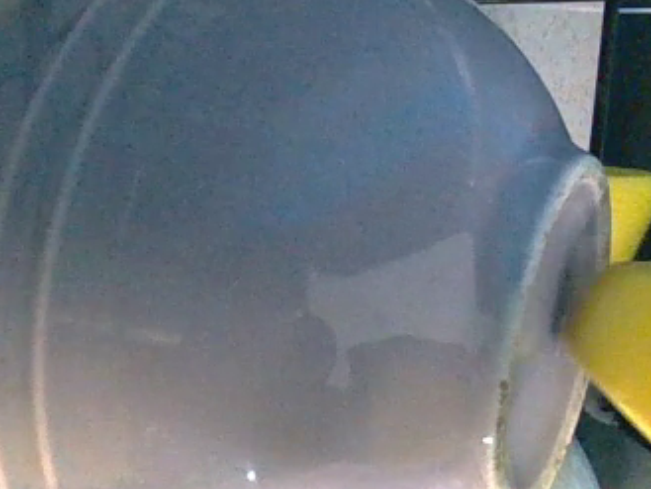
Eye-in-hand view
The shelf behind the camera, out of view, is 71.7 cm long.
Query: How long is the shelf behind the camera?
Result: 71.7 cm
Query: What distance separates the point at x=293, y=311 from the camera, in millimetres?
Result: 86 mm
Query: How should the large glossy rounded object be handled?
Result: Gently, with a firm grip
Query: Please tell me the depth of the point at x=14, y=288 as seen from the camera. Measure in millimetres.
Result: 84 mm
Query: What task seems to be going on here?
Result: A gripper seems to be reaching for or holding a bowl by its base.
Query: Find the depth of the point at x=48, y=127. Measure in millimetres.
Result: 85 mm
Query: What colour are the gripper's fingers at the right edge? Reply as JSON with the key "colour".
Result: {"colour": "yellow"}
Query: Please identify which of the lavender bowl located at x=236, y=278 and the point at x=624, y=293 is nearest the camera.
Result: the lavender bowl located at x=236, y=278
